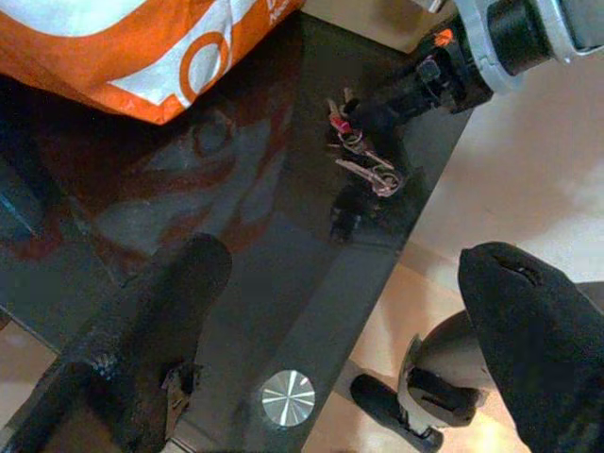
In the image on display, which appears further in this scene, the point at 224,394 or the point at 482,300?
the point at 224,394

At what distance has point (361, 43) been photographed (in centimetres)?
40.5

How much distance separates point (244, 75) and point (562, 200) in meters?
0.566

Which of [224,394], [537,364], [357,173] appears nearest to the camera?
[537,364]

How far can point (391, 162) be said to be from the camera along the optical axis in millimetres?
315

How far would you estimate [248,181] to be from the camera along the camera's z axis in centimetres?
29.4

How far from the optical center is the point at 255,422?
20.6 centimetres

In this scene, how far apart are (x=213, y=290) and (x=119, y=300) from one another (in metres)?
0.028

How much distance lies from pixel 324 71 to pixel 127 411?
364 millimetres

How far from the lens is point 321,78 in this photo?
1.202 ft

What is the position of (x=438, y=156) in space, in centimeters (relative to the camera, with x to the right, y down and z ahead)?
(11.3, -6.0, 32.5)

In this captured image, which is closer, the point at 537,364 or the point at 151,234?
the point at 537,364

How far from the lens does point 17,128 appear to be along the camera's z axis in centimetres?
30.0

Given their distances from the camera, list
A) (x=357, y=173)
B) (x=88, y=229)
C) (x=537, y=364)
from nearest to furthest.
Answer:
(x=537, y=364), (x=88, y=229), (x=357, y=173)

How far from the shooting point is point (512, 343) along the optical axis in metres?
0.077

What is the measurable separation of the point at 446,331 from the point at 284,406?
10.41 inches

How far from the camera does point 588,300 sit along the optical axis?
7.2cm

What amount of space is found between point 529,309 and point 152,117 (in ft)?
0.964

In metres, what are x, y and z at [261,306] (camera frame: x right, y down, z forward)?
(-0.027, 0.050, 0.242)

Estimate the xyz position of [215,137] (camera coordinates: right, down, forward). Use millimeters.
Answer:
(-73, -74, 316)

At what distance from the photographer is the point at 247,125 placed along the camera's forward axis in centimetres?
32.6

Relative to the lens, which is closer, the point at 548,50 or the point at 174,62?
the point at 548,50

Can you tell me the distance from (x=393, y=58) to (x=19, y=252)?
1.210 ft
